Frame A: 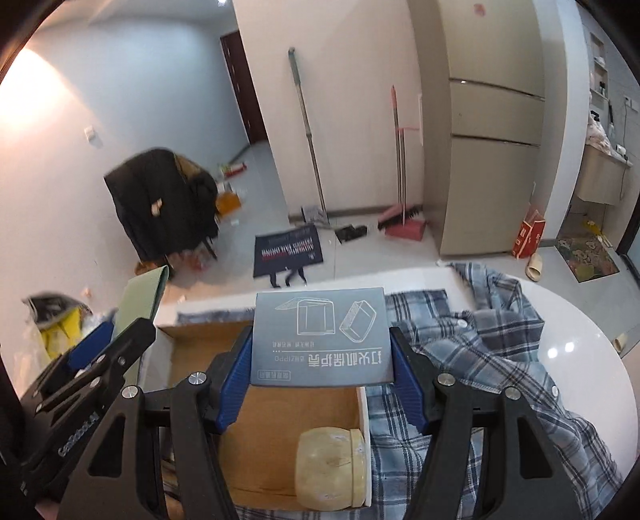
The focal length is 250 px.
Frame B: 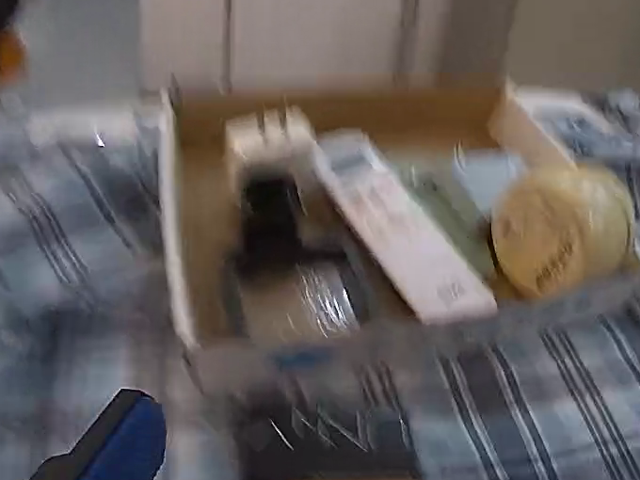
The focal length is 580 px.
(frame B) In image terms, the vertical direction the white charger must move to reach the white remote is down.
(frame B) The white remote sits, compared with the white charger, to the right in the photo.
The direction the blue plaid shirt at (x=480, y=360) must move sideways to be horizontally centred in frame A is left.
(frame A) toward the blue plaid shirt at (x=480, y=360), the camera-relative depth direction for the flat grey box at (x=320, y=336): farther
